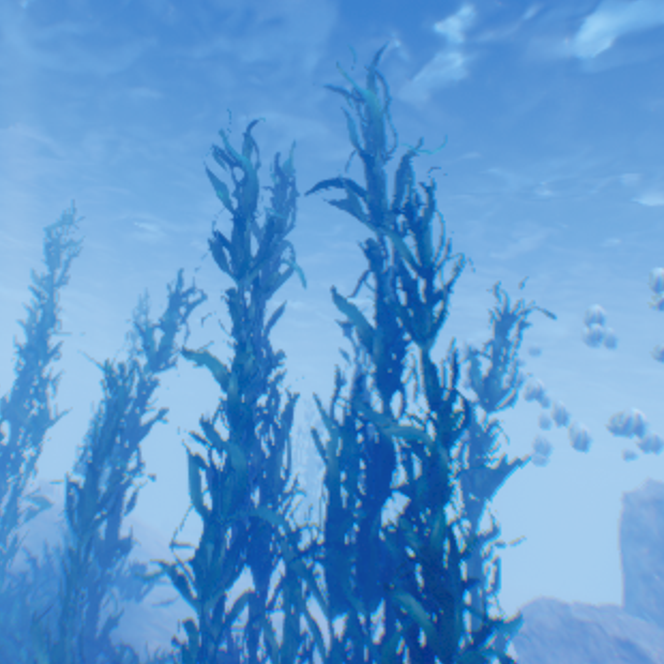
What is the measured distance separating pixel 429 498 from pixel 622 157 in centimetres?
1552

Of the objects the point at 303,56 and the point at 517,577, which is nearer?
the point at 303,56

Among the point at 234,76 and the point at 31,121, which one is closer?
the point at 234,76

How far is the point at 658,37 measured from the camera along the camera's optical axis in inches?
560

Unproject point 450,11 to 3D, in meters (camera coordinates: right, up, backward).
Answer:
(2.50, 6.71, -13.73)

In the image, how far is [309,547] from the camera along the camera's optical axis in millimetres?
7322

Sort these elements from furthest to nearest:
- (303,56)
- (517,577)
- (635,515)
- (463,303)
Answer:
(517,577)
(463,303)
(635,515)
(303,56)

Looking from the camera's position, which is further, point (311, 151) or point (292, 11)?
point (311, 151)

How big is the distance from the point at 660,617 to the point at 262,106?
576 inches

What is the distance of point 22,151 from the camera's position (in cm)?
2180

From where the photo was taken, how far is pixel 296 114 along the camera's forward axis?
59.7 ft

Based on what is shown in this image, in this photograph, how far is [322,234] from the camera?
26.9 m

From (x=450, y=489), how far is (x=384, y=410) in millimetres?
1319

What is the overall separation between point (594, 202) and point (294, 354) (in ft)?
101

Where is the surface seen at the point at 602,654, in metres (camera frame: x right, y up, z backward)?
(4.89, -5.75, -15.16)

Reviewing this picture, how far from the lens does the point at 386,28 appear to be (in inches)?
566

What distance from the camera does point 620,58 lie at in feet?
49.2

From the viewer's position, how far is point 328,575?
7721 millimetres

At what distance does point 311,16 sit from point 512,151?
773cm

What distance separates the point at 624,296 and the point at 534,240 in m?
7.15

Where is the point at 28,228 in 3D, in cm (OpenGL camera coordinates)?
(-1389, 473, -2959)

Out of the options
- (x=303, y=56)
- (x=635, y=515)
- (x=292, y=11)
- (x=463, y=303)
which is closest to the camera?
(x=292, y=11)

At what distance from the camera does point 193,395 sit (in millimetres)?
79886
